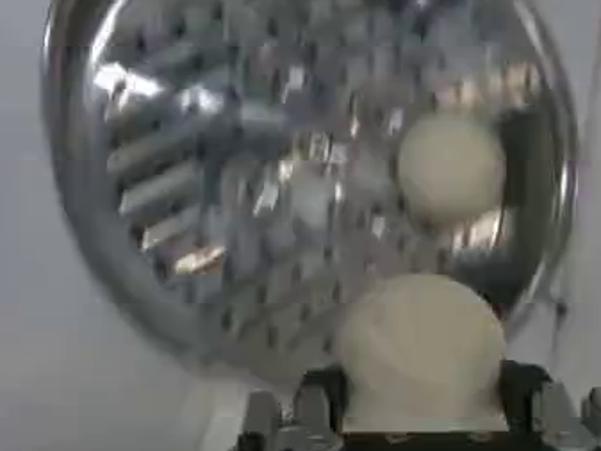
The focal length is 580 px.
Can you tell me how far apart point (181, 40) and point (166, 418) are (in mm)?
273

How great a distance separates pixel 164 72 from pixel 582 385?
1.503 ft

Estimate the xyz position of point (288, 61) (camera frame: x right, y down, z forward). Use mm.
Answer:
(-6, -104, 380)

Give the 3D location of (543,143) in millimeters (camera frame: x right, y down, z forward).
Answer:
(158, -54, 360)

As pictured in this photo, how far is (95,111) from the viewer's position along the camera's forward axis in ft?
1.10

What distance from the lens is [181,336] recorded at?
12.72 inches

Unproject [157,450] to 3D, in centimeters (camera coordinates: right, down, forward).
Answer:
(-10.4, 16.7, 44.9)

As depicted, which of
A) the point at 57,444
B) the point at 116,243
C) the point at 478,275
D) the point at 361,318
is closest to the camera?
the point at 361,318

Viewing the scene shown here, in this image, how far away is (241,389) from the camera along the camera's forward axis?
473 mm

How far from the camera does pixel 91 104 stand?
1.101 feet

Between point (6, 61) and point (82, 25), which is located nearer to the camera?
point (82, 25)

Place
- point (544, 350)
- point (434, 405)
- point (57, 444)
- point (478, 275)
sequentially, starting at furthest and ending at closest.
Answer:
1. point (544, 350)
2. point (57, 444)
3. point (478, 275)
4. point (434, 405)

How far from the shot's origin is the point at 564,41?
643 millimetres

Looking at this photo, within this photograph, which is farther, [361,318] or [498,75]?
[498,75]

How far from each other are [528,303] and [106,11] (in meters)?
0.29

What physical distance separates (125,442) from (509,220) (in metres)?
0.32

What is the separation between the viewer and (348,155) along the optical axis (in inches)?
14.92

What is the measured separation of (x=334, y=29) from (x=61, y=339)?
0.960 feet

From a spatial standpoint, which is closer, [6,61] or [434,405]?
[434,405]

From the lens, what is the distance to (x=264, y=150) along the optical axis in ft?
1.20

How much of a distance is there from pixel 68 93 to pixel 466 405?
26.2 centimetres

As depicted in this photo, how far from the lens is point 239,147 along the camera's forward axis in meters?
0.36

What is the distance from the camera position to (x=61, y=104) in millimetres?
318
